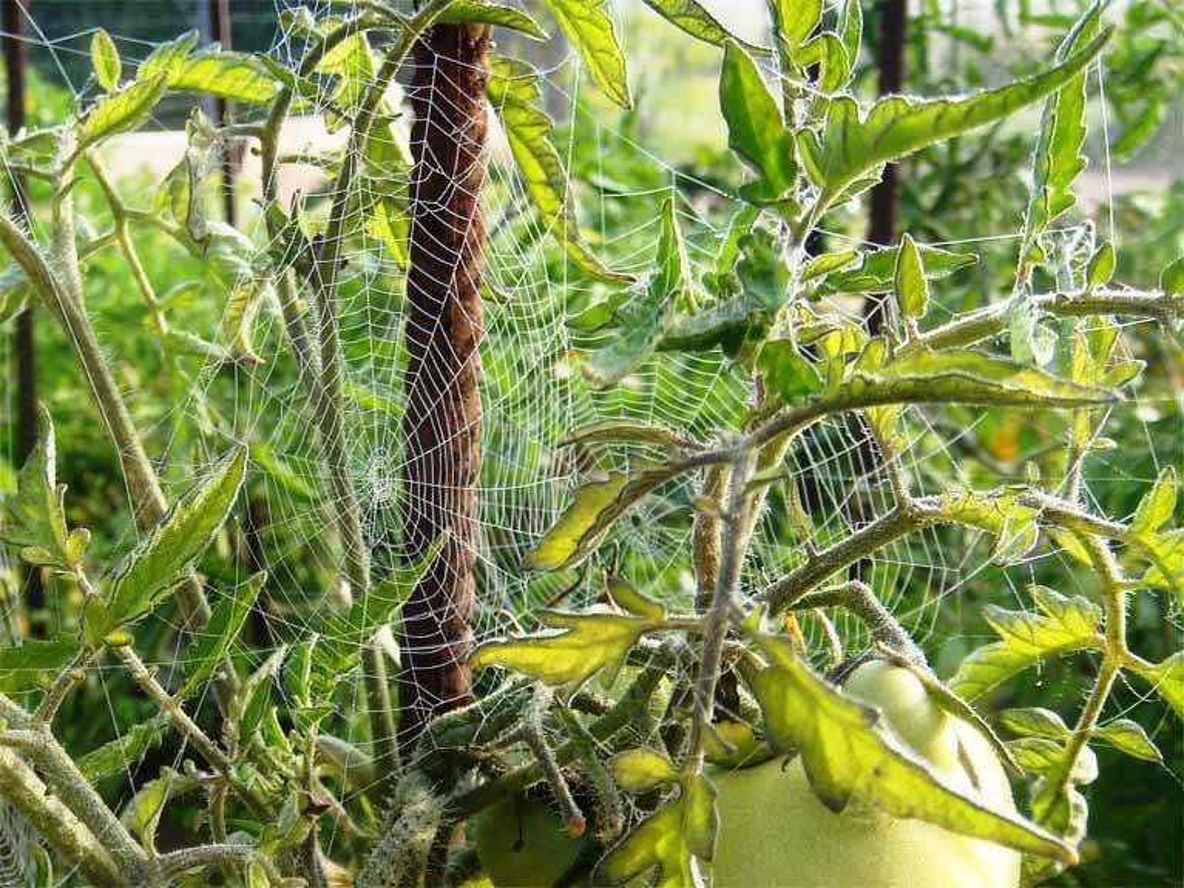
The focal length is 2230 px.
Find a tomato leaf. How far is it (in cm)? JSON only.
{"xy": [916, 122], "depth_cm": 64.5}
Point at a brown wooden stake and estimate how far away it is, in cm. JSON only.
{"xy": [442, 365], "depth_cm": 91.1}
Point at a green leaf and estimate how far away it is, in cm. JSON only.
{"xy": [876, 760], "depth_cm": 61.4}
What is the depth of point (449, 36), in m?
0.872
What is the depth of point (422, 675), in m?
0.921
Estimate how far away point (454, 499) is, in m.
0.921
